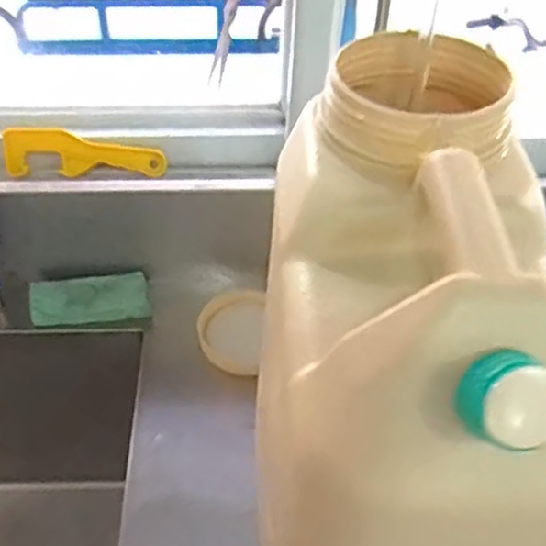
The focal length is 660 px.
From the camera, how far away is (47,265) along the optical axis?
91.1 centimetres

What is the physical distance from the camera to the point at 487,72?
45.3cm

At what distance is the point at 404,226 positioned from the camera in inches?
15.99

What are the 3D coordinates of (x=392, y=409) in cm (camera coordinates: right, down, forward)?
(5.3, 6.3, 28.9)

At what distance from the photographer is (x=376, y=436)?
29.1 cm

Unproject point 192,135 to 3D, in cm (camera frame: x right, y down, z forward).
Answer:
(-10.6, -16.5, 88.0)

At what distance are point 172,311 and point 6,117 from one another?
0.34m

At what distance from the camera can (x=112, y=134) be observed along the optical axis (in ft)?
2.91

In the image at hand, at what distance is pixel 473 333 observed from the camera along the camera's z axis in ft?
0.94

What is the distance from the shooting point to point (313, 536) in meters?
0.35

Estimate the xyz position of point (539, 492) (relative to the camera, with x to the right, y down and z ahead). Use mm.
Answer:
(122, 103, 297)

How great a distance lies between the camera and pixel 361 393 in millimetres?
294

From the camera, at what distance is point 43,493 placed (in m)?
1.05
